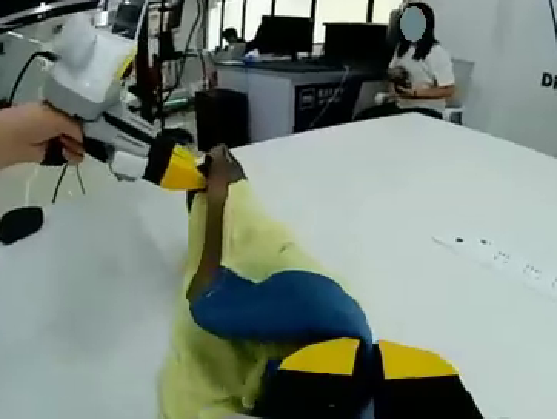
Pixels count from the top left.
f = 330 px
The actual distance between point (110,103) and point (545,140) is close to 256 cm.
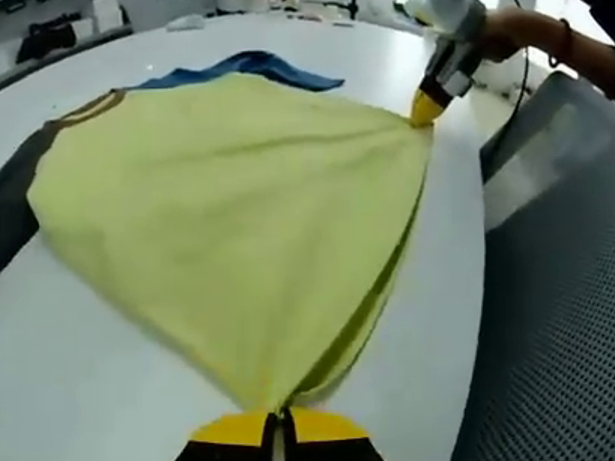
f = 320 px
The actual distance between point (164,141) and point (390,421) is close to 28 cm.
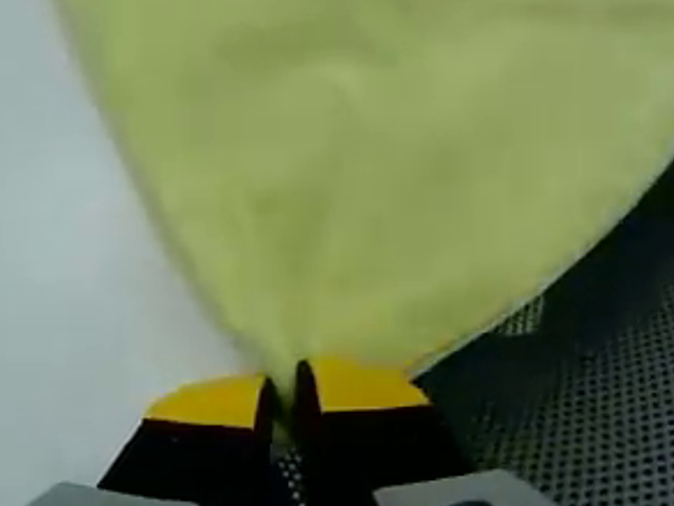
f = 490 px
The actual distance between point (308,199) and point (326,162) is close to 1 cm.
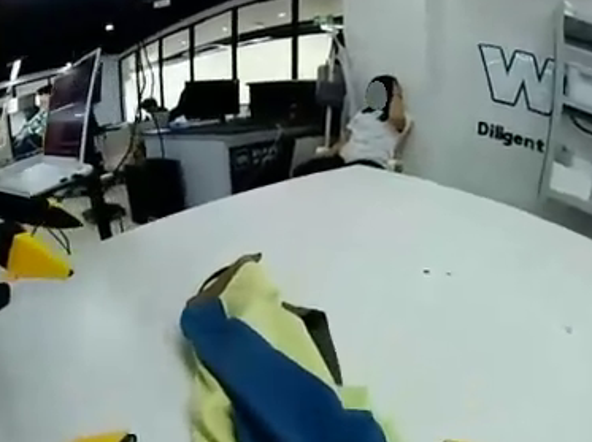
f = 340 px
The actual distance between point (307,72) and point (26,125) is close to 366 cm.
